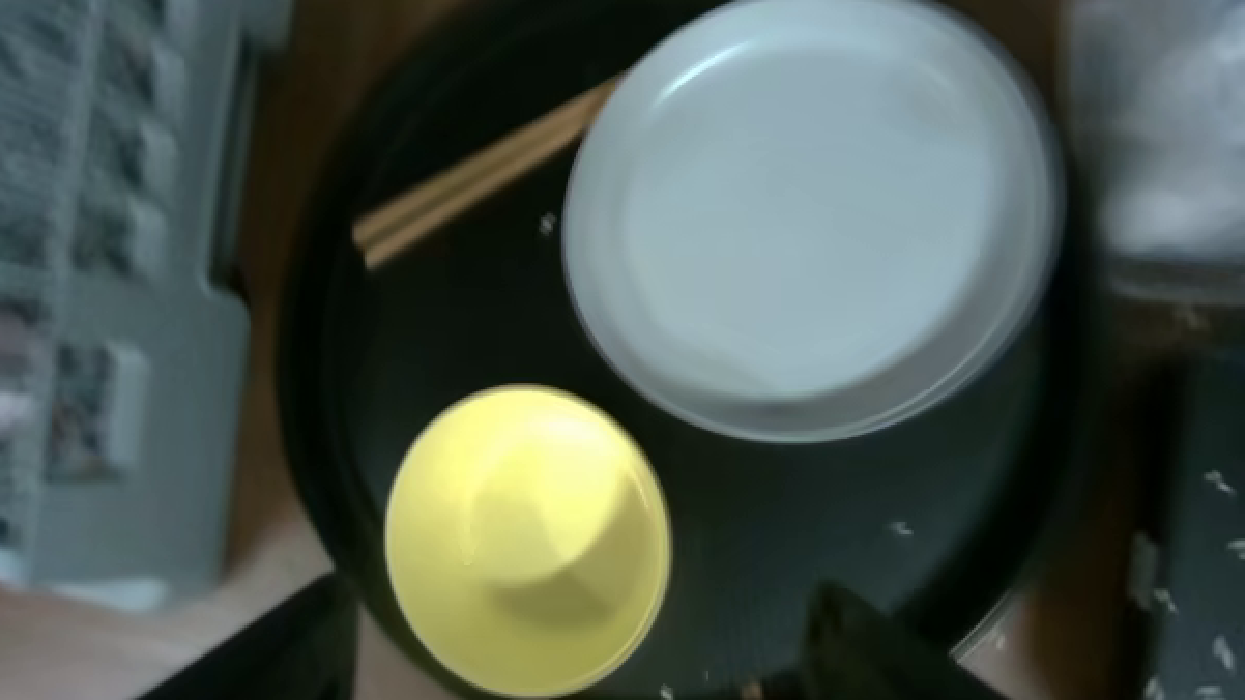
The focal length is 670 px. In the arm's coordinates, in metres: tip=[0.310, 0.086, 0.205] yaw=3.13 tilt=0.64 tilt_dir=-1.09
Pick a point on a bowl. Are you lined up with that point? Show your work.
Bowl: at (527, 541)
Where the gripper would land if lowered vertically: (738, 501)
Offset right in the image: about -0.093 m
Offset up in the image: about -0.020 m
Image right, in the arm's axes = (cos(yaw), sin(yaw)) = (cos(3.13), sin(3.13)) = (-1.000, 0.012)
Image up, in the arm's axes = (-sin(yaw), cos(yaw)) = (-0.012, -1.000)
Move = offset right * image right + offset up * image up = -0.093 * (-1.000, 0.012) + (-0.020) * (-0.012, -1.000) = (0.093, 0.019) m
New position = tip + move = (0.310, 0.086) + (0.093, 0.019) = (0.403, 0.105) m
Length of the move = sqrt(0.093^2 + 0.019^2) = 0.095 m
Lined up (within 0.02 m)? 0.095 >= 0.02, so no
